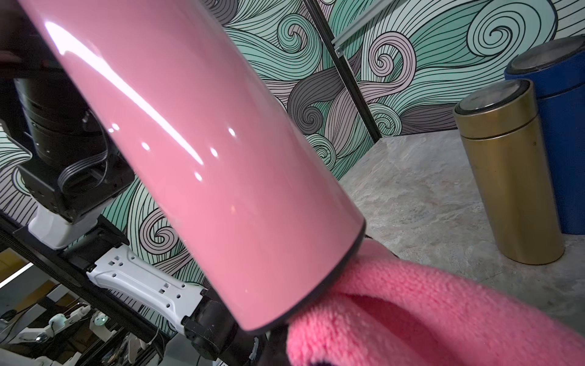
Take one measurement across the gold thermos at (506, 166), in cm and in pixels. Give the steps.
True size: about 22.7 cm
Endpoints: (490, 84), (525, 263)
Size in the image = sqrt((525 - 490)^2 + (263 - 84)^2) = 182 px
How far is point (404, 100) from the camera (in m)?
0.723
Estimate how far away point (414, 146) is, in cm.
66.7
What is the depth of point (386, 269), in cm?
6.5
